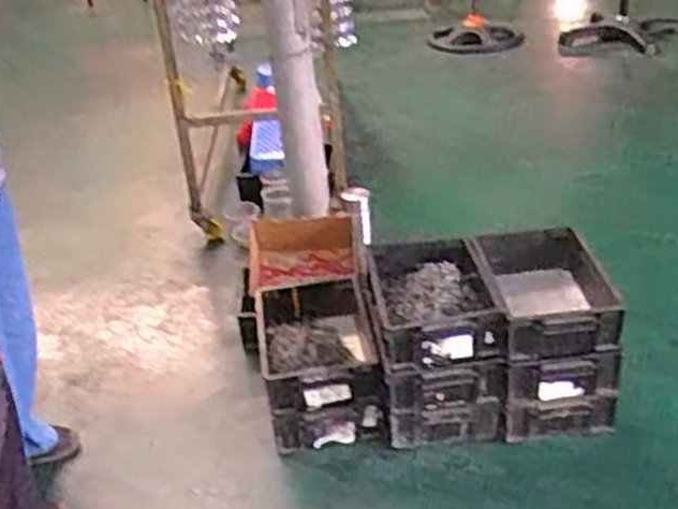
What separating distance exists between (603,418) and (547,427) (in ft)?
0.457

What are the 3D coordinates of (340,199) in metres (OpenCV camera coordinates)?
(0.005, -0.170, 2.590)

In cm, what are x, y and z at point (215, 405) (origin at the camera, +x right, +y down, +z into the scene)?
(-32.8, 39.9, 222.3)

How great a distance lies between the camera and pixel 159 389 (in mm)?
2287

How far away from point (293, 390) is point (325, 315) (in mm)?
344

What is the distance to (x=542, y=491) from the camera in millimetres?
1806

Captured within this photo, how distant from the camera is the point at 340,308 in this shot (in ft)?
7.206

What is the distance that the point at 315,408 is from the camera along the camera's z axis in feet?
6.224

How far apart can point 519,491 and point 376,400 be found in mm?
362

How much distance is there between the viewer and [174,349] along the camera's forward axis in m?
2.431

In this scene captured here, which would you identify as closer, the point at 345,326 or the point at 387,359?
the point at 387,359

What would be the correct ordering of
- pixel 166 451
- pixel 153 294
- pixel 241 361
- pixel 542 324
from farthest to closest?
1. pixel 153 294
2. pixel 241 361
3. pixel 166 451
4. pixel 542 324

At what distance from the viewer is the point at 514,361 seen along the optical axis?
1.787 m

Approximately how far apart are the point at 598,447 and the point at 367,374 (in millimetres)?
547

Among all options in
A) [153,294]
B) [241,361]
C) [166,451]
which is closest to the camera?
[166,451]

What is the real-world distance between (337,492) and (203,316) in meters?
0.852

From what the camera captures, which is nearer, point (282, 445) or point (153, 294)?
point (282, 445)

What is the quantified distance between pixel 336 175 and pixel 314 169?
23.3 centimetres

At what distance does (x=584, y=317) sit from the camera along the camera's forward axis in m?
1.823

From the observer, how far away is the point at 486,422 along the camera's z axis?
6.214ft

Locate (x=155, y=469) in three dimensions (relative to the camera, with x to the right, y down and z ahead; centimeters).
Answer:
(-43.8, 51.2, 199.5)

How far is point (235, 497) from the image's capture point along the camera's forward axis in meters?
1.902

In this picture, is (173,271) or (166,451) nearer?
(166,451)
